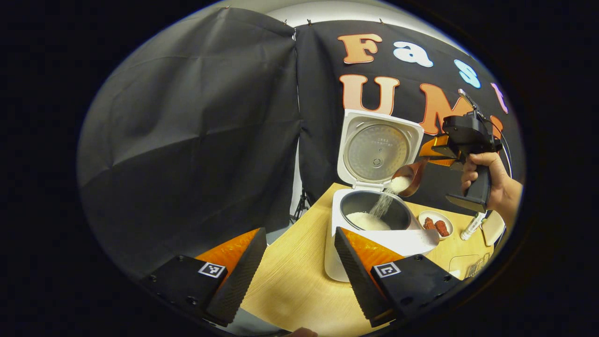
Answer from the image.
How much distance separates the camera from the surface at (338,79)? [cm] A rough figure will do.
70

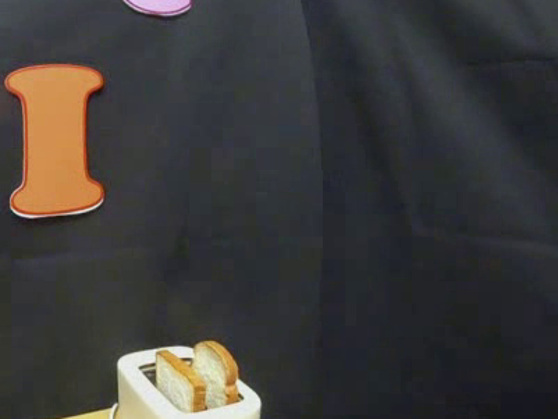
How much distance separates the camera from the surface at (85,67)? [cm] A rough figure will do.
67

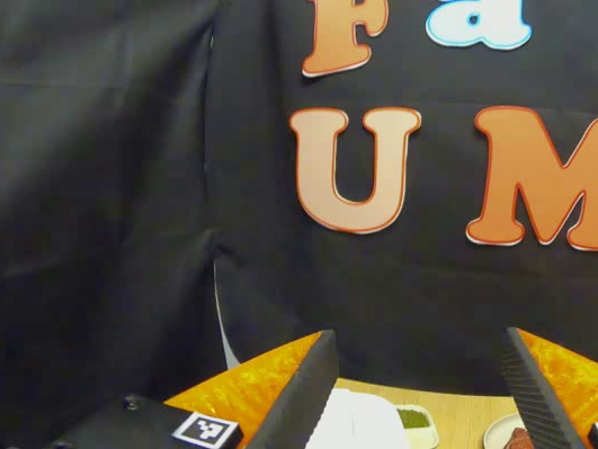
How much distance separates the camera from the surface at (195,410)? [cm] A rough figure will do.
10

